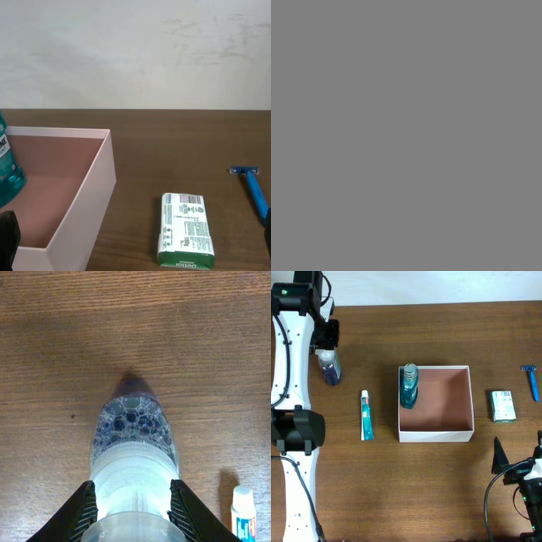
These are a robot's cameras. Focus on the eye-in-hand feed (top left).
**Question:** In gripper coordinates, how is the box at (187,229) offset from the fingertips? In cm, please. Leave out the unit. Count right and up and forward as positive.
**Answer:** (5.5, -13.2, 12.6)

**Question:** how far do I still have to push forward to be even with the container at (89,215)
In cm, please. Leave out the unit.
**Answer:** 13.4

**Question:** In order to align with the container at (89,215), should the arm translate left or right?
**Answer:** left

